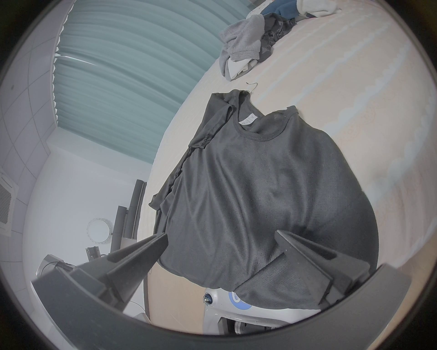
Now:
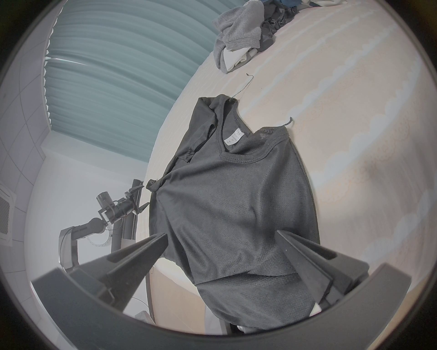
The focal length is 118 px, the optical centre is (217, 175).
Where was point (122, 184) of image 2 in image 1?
[126, 185]
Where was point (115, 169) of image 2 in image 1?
[119, 168]
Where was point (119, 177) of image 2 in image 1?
[122, 177]
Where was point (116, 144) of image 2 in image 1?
[121, 144]
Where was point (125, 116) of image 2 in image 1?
[131, 117]
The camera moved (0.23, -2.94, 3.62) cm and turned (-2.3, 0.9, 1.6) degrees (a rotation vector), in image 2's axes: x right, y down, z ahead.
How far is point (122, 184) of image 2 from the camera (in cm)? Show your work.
Match in image 1: (126, 185)
Lens distortion: too large to triangulate
Depth ≈ 208.1 cm
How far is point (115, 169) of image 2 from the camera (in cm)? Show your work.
Match in image 1: (119, 168)
Lens distortion: too large to triangulate
Depth ≈ 192.0 cm
